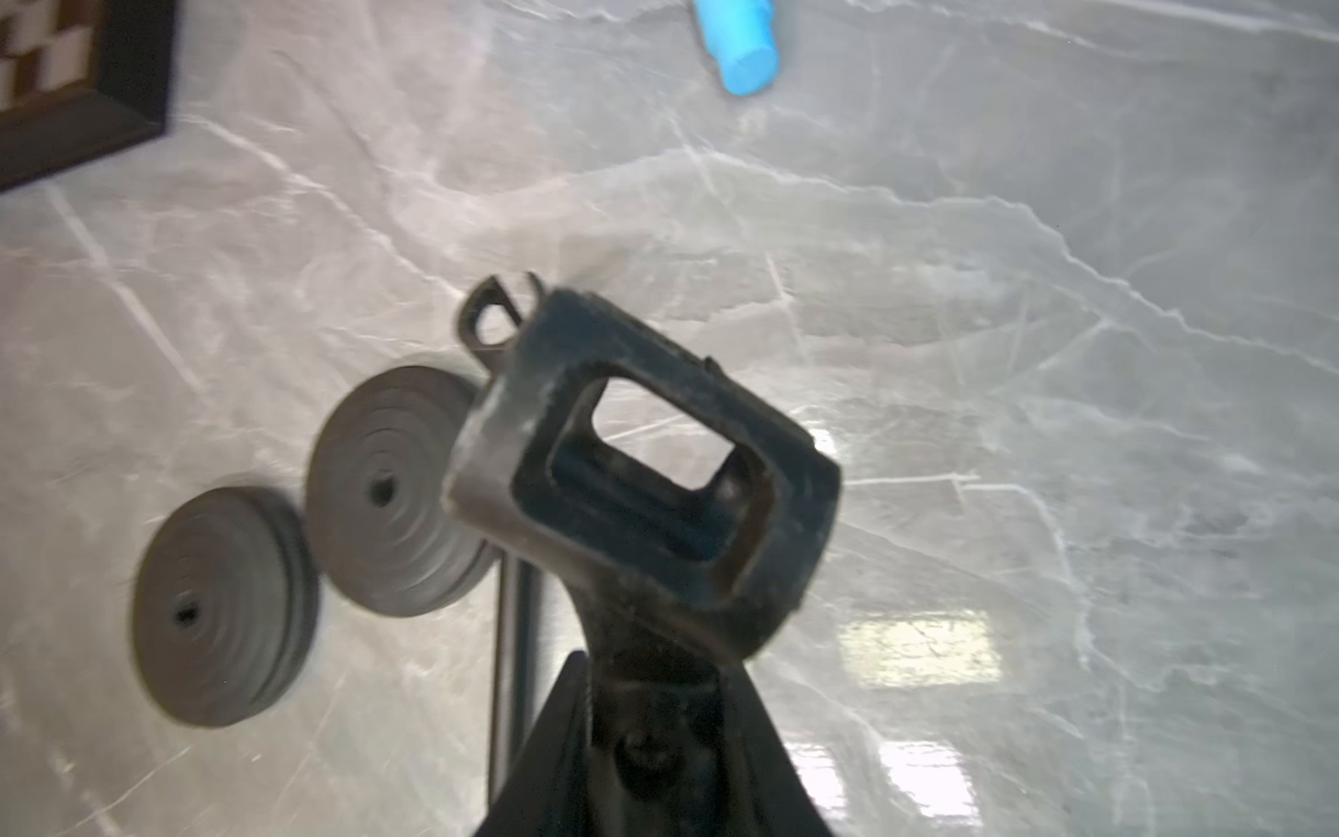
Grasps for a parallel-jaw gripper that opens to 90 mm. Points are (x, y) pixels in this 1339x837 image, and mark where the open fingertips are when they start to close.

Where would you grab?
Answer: [[466, 379], [554, 325]]

